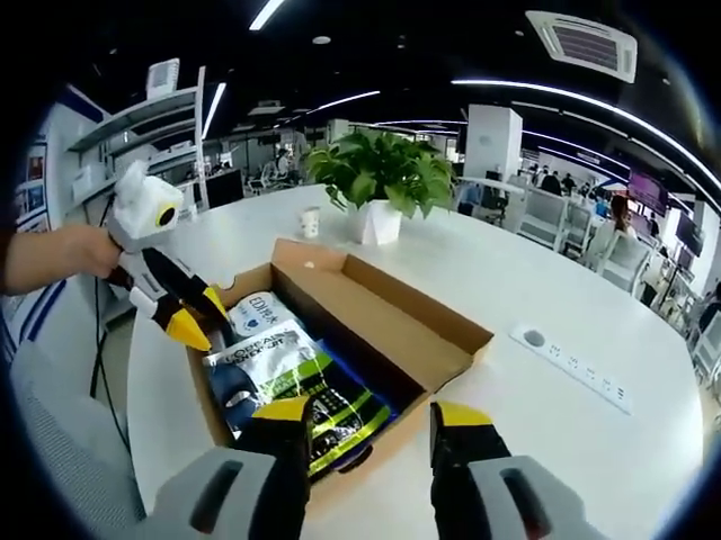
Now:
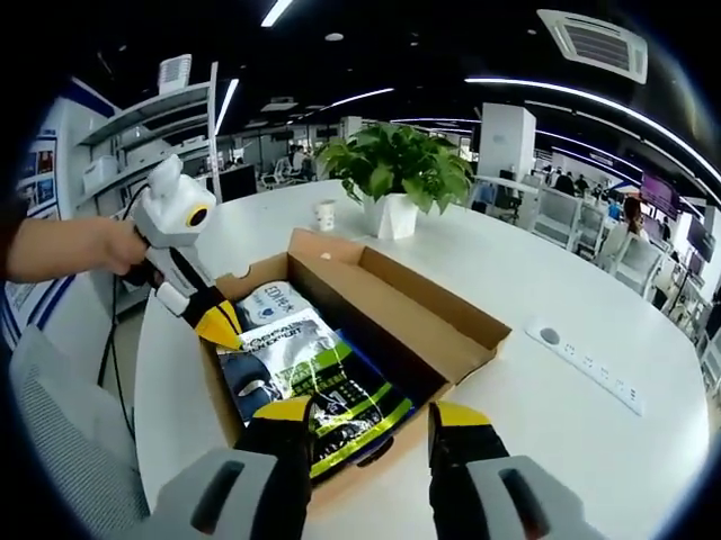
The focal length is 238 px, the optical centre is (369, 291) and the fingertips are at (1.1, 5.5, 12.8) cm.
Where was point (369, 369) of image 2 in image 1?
[349, 378]
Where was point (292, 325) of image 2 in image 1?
[274, 336]
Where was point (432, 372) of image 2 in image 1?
[410, 381]
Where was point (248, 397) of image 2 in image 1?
[235, 408]
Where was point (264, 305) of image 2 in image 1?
[249, 316]
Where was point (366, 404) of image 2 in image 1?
[347, 412]
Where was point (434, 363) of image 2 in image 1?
[412, 373]
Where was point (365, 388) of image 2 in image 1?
[346, 397]
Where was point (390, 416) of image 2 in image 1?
[370, 424]
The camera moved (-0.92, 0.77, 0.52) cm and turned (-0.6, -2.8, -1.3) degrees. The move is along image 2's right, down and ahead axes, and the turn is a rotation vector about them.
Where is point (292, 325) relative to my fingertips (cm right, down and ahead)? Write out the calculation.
Same point in image 1: (274, 336)
Lens distortion: small
With the camera's turn undone = (274, 336) rotated by (0.6, 2.8, 1.3) degrees = (286, 331)
Parallax in x = 286 − 292 = -6 px, too small to triangulate
Depth ≈ 23.8 cm
Right of the camera ≈ -8.1 cm
Down from the camera ≈ 3.6 cm
From the fingertips = (right, down, depth) − fingertips = (-8.1, 3.6, 23.8) − (1.1, 5.5, 12.8) = (-9.2, -1.9, 11.0) cm
Between the fingers? no
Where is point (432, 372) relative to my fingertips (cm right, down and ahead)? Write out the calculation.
Same point in image 1: (410, 381)
Lens distortion: too large to triangulate
Depth ≈ 17.2 cm
Right of the camera ≈ 4.8 cm
Down from the camera ≈ 6.3 cm
From the fingertips = (right, down, depth) − fingertips = (4.8, 6.3, 17.2) − (1.1, 5.5, 12.8) = (3.7, 0.8, 4.4) cm
Between the fingers? no
